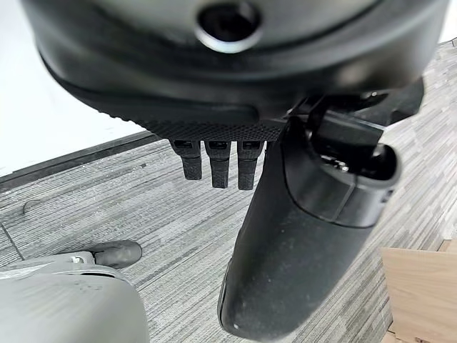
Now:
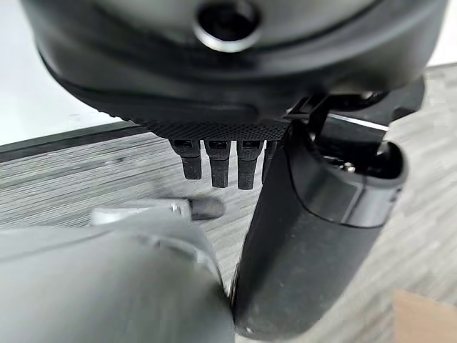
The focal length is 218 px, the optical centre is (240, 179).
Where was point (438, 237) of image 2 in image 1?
[410, 201]
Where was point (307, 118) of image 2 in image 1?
on the gripper
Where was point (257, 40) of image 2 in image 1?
on the gripper
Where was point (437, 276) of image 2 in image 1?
[413, 235]
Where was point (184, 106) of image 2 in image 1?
on the gripper
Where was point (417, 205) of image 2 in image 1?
hidden
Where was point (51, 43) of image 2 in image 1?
on the gripper
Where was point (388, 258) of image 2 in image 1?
hidden
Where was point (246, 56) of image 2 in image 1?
on the gripper
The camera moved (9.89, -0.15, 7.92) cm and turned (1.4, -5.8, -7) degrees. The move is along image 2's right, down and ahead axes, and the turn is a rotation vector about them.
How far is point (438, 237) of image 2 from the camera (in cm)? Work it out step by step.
Match in image 1: (410, 201)
Lens distortion: small
With the camera's turn undone = (410, 201) rotated by (-1.4, 5.8, 7) degrees = (445, 233)
Disparity in x = 445 - 438 = 7 px, too small to triangulate
Depth by eye ≈ 105.5 cm
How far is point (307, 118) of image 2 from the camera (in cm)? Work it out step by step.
Match in image 1: it moves with the camera, so can't triangulate
Depth by eye ≈ 5.9 cm
